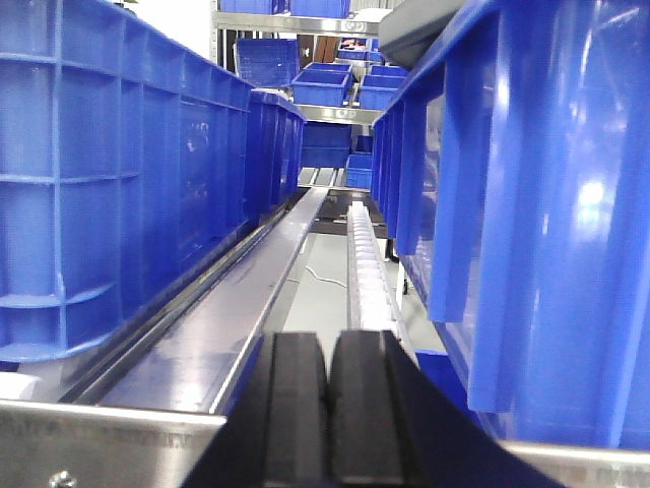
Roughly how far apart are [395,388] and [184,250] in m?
0.317

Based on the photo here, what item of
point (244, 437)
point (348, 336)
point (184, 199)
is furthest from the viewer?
point (184, 199)

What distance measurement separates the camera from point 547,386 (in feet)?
0.593

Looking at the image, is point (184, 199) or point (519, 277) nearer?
point (519, 277)

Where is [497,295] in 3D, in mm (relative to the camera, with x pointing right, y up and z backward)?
(68, -26, -196)

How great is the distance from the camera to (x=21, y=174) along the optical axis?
0.220m

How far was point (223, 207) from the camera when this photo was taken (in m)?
0.502

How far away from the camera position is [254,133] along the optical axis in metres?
0.636

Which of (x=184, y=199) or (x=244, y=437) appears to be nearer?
(x=244, y=437)

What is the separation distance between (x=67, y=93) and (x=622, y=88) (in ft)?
0.707

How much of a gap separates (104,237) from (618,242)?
227 mm

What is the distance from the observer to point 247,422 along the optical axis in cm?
8.0

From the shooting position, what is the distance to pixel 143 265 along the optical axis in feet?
0.993

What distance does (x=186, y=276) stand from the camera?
0.385 m

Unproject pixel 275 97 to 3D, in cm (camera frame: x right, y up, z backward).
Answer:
(-6.1, 16.3, -62.0)

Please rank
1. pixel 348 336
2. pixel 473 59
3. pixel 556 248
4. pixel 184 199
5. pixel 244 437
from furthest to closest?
pixel 184 199, pixel 473 59, pixel 556 248, pixel 348 336, pixel 244 437

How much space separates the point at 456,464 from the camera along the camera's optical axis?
0.218 ft

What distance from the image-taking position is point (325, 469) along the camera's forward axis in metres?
0.070

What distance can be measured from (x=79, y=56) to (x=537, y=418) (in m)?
0.239

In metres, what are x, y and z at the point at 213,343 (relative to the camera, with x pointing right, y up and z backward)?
(-0.063, -0.066, -0.284)

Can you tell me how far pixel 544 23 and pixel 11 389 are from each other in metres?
0.261

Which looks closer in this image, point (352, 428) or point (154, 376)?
point (352, 428)

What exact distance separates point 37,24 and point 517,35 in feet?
0.613
